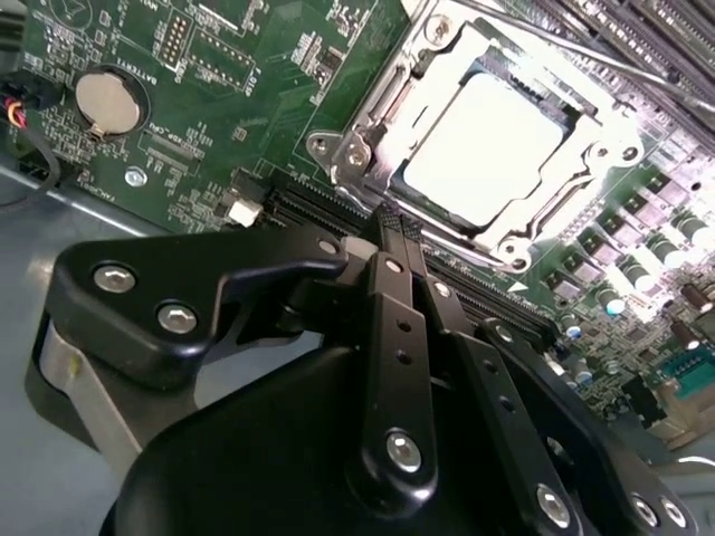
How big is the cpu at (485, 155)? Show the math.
Real size ~ 4.3 cm
Opposite edges: (446, 208), (526, 100)
Size in pixels = sqrt((526 - 446)**2 + (208 - 100)**2) = 134 px
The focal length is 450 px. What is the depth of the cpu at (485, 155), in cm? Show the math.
Depth = focal length * real size / size in pixels = 450 * 4.3 / 134 = 14.4 cm
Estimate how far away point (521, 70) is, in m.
0.137
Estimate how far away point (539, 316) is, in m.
0.197
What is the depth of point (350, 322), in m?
0.108
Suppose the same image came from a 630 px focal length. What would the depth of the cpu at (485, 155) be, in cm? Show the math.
Depth = focal length * real size / size in pixels = 630 * 4.3 / 134 = 20.2 cm
